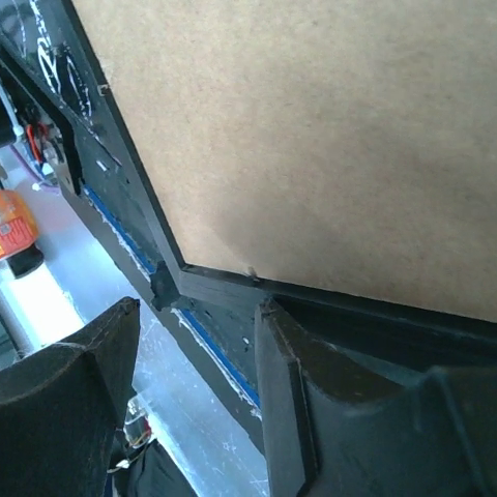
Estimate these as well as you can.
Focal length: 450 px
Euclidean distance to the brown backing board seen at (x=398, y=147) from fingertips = 85 millimeters
